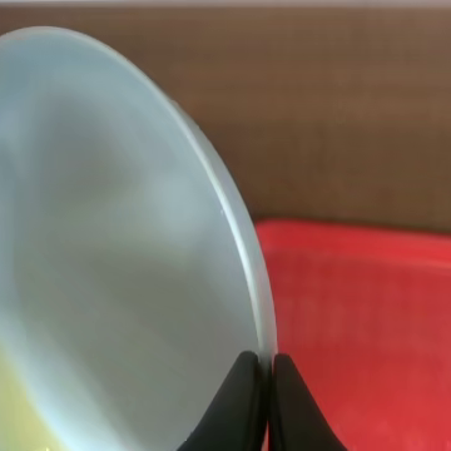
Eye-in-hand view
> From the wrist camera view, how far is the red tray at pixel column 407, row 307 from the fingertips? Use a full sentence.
The red tray is located 20.0cm from the end effector's fingertips.
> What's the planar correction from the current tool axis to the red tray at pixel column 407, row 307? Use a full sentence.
The sideways and vertical offset from the gripper's axis to the red tray at pixel column 407, row 307 is 9.5cm right and 9.1cm down.
